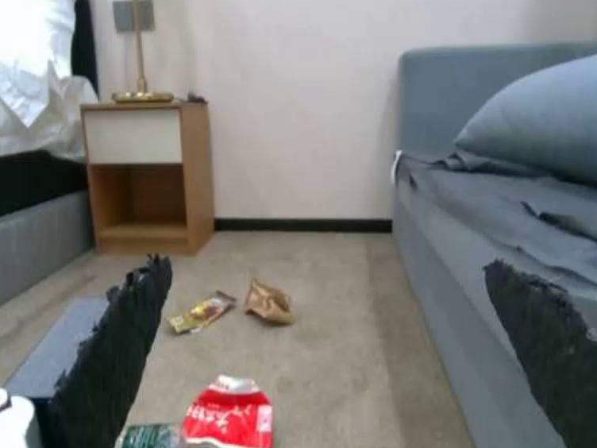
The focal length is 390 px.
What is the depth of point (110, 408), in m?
0.082
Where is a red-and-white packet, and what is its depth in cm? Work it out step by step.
Pixel: (230, 419)
Edge pixels: (188, 409), (273, 422)
Size in pixels = √((273 - 188)² + (422 - 409)²) = 86 px
True size ≈ 15.3 cm
Depth = focal length · true size / size in pixels = 390 · 15.3 / 86 = 69.4 cm
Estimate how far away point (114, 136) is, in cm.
143.1
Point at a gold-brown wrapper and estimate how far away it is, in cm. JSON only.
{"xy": [267, 301], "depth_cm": 103.3}
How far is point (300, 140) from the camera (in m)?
1.705
